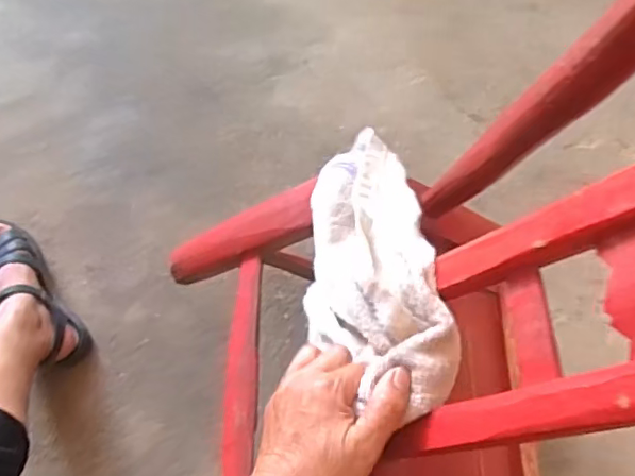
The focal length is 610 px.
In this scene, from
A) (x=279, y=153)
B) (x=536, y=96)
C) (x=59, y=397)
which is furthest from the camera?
(x=279, y=153)

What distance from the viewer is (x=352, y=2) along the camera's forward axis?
3.567 ft

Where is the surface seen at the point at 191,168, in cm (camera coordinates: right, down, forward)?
(-19.4, -10.8, 93.8)

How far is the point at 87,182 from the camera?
0.915 m

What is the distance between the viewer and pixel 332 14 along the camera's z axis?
3.521 ft

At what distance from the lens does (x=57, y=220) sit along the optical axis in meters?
0.887

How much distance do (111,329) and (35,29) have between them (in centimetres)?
53.3

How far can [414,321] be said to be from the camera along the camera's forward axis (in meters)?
0.405

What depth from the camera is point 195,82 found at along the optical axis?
3.249 feet

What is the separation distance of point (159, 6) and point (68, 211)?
0.390m

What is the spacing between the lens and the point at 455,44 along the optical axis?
3.493 feet

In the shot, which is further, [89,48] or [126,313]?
[89,48]

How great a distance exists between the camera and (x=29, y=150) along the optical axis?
0.928 metres

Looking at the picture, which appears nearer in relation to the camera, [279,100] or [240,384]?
[240,384]

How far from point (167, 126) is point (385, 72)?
0.374 m

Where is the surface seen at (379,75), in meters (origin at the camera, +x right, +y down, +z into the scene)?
(0.104, -0.274, 1.022)

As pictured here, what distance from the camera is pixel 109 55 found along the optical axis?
3.266 feet

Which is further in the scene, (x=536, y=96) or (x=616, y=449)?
(x=616, y=449)

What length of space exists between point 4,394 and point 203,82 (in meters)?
0.574

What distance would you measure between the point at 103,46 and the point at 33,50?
110mm

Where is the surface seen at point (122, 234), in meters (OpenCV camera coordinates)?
(-0.287, -0.005, 0.893)

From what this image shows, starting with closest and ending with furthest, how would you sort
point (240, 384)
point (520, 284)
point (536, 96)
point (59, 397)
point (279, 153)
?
1. point (520, 284)
2. point (536, 96)
3. point (240, 384)
4. point (59, 397)
5. point (279, 153)

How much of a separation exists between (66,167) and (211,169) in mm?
218
